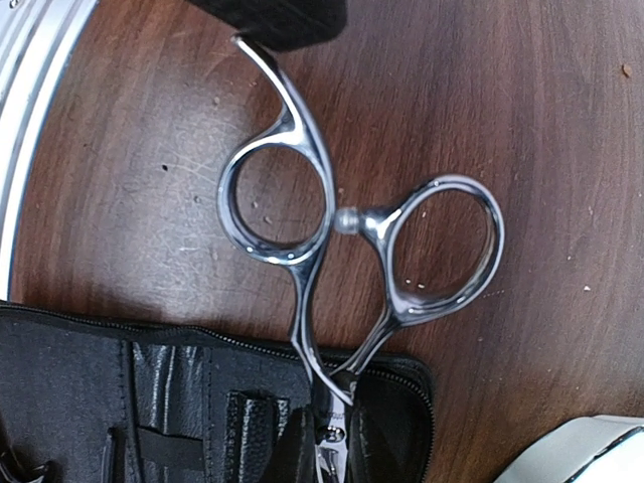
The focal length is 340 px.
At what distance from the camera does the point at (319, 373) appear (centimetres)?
Around 8.0cm
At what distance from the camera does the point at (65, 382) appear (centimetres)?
Around 10.8cm
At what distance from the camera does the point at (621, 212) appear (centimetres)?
Around 13.8cm
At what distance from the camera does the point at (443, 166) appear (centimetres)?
Around 13.4cm
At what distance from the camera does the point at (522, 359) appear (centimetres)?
Around 13.5cm
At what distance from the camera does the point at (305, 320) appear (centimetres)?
Around 7.7cm
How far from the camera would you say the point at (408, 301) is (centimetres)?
Around 7.2cm
